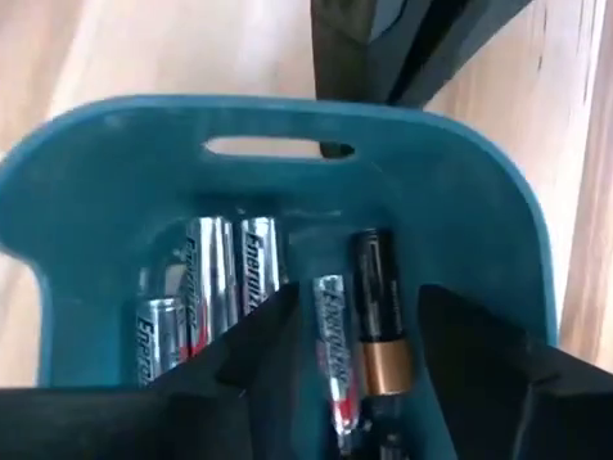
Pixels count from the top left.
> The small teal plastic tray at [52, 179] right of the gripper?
No.
